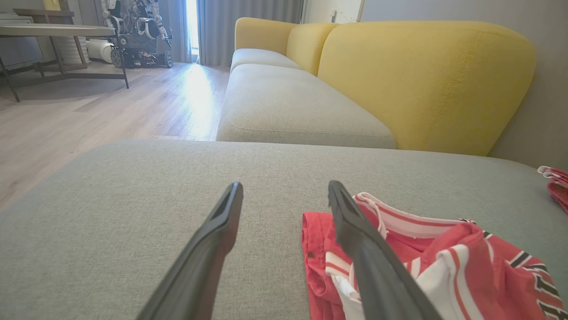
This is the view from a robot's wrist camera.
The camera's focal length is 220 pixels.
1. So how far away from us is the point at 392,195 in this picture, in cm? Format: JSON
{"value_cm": 31.1}
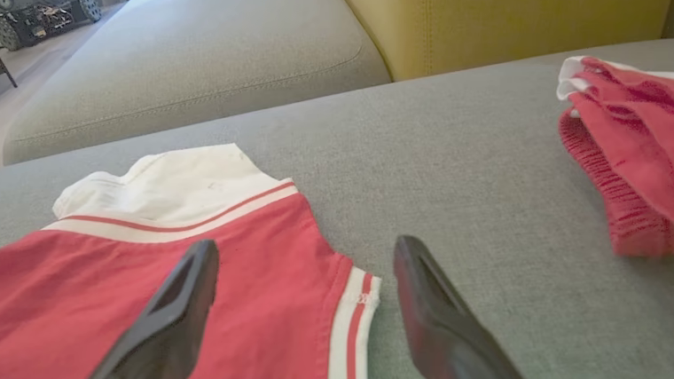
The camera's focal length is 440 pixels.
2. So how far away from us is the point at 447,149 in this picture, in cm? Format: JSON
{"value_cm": 27.7}
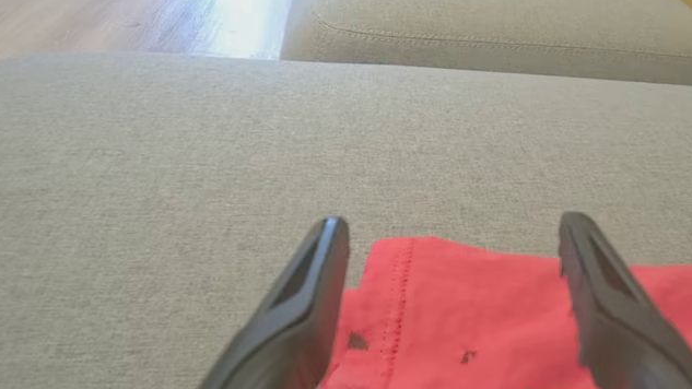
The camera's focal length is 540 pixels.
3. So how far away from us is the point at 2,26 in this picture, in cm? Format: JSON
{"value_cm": 134.8}
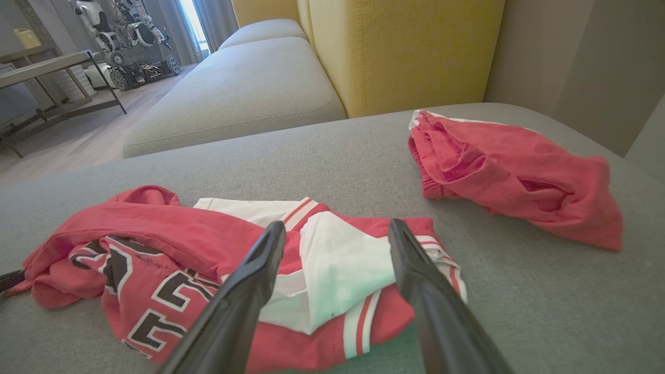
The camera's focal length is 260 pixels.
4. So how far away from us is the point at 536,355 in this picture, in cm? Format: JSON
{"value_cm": 15.0}
